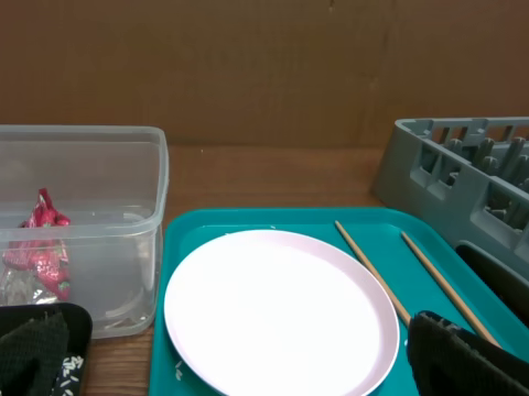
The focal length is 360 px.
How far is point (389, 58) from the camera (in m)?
0.575
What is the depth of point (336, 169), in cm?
57.1
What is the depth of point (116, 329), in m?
0.273
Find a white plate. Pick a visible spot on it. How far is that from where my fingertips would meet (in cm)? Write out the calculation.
Where the fingertips would meet: at (236, 326), depth ≈ 9.5 cm
White plate: at (283, 326), depth ≈ 29.1 cm
Forward = object depth − fingertip depth = 29.1 − 9.5 = 19.6 cm
Right of the fingertips ≈ 3.7 cm
Down from the fingertips ≈ 6.9 cm
Straight-line distance = √(forward² + right² + down²) = √(19.6² + 3.7² + 6.9²) = 21.1 cm
